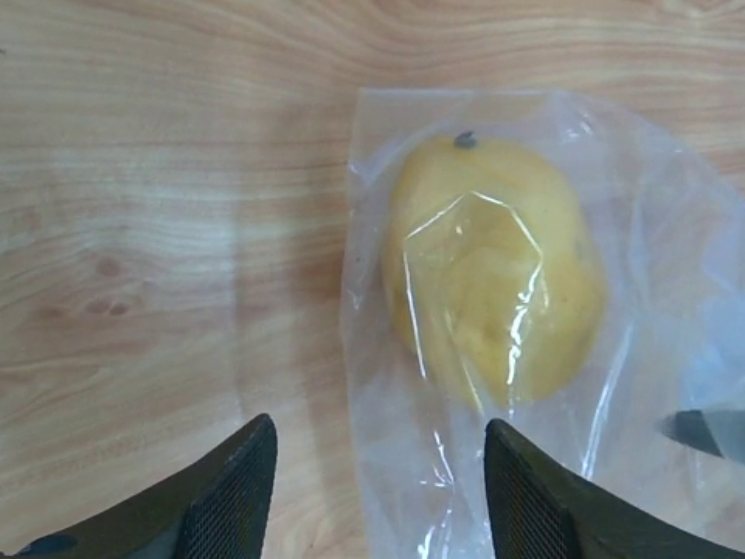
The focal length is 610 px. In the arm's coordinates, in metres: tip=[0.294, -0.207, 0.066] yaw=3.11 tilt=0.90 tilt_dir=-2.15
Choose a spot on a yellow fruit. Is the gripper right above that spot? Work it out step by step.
Yellow fruit: at (491, 258)
Going straight down, the gripper lands at: (288, 401)
Gap right in the image ≈ 0.055 m
Gap up in the image ≈ 0.046 m
Image right, in the arm's axes = (cos(yaw), sin(yaw)) = (cos(3.11), sin(3.11)) = (-1.000, 0.032)
Image up, in the arm's axes = (-sin(yaw), cos(yaw)) = (-0.032, -1.000)
Move = gap right · image right + gap up · image up = 0.055 · (-1.000, 0.032) + 0.046 · (-0.032, -1.000) = (-0.056, -0.044) m
New position = tip + move = (0.294, -0.207) + (-0.056, -0.044) = (0.238, -0.251) m
Distance to move = √((-0.056)² + (-0.044)²) = 0.071 m
Lined up (within 0.02 m)? 0.071 ≥ 0.02, so no
